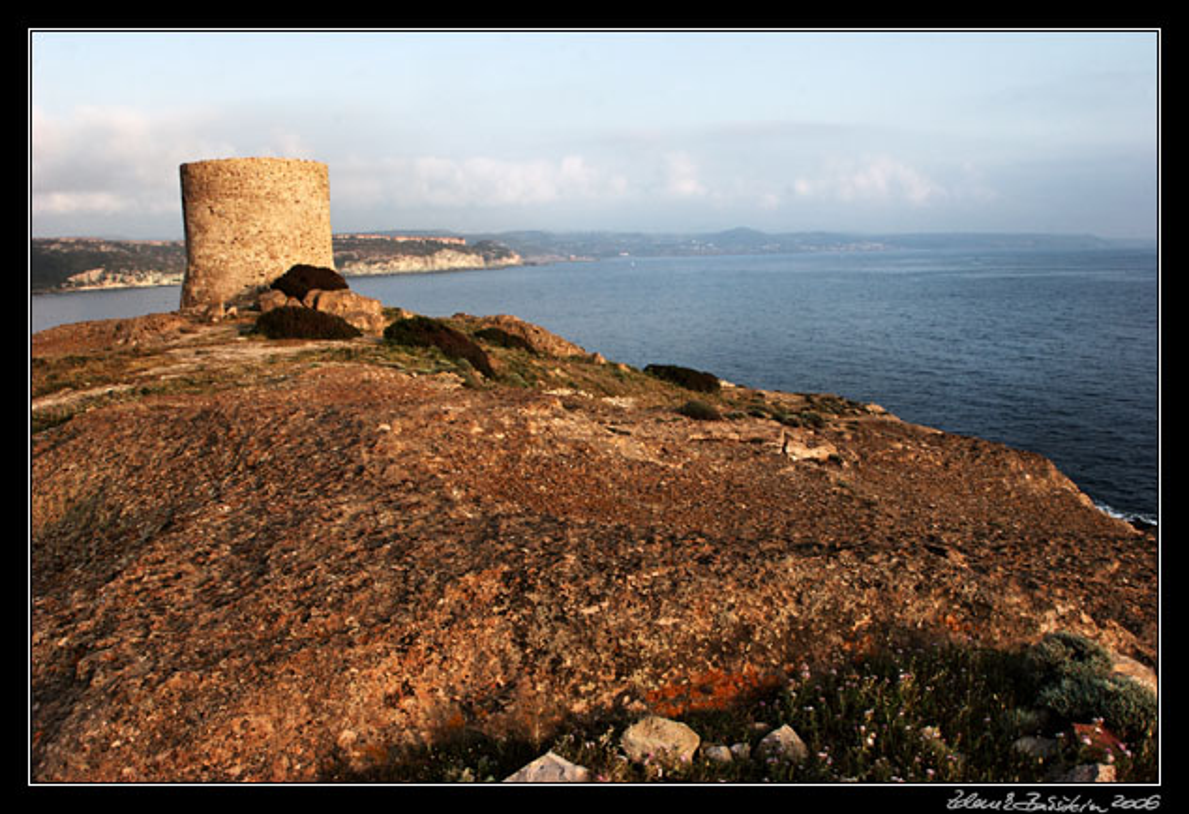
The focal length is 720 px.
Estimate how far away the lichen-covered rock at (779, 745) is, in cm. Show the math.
Endpoints: (756, 750), (808, 750)
Actual size ≈ 33.6 cm
Size in pixels = 808 - 756 = 52 px
Depth = focal length · actual size / size in pixels = 720 · 33.6 / 52 = 465.2 cm
